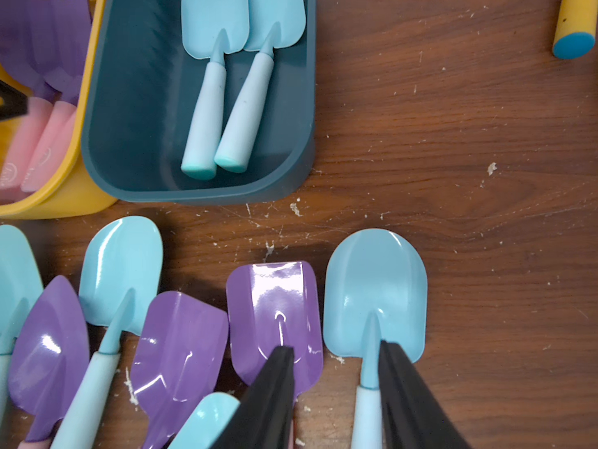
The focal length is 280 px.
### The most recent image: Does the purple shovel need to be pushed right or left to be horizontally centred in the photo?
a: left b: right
b

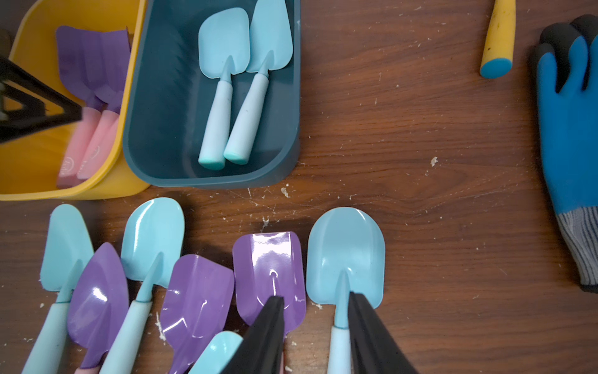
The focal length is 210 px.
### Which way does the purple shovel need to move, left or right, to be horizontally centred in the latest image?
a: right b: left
a

